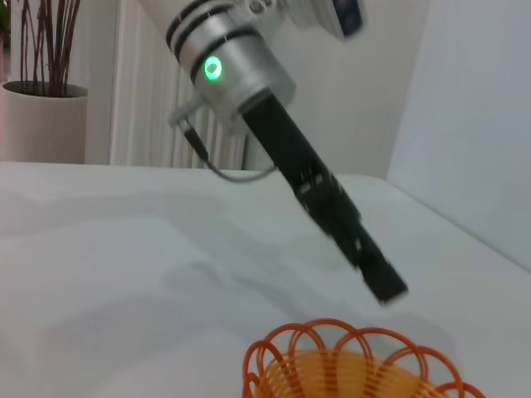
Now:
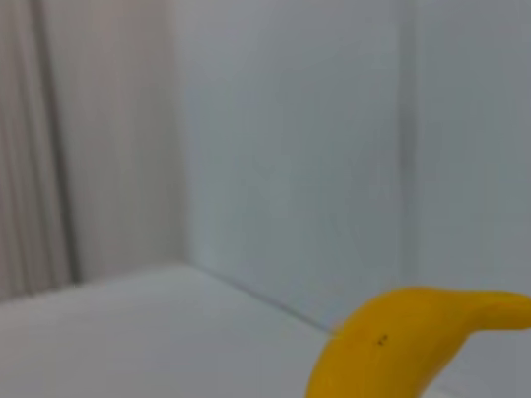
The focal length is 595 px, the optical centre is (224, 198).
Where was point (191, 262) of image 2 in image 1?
[389, 181]
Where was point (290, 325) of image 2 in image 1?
[498, 266]
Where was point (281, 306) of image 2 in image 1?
[488, 246]
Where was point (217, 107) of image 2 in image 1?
[472, 18]
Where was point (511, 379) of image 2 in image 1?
out of view
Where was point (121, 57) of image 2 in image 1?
out of view
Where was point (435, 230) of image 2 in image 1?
out of view
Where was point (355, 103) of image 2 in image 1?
out of view
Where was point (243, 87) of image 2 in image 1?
out of view
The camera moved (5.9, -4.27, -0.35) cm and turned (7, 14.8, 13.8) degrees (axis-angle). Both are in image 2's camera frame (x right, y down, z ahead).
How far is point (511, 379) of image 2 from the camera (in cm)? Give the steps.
Same point in image 1: out of view, so can't triangulate
Depth by eye ≈ 45.3 cm
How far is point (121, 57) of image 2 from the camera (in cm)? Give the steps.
Same point in image 1: out of view, so can't triangulate
Depth by eye ≈ 127.9 cm
